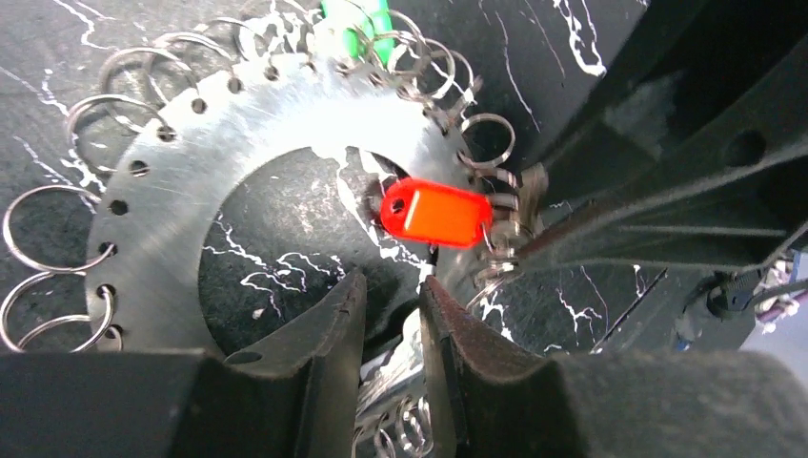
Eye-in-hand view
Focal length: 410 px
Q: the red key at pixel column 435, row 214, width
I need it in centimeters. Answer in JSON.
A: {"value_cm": 2.2}
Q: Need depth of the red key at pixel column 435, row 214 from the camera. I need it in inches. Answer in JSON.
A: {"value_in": 5.9}
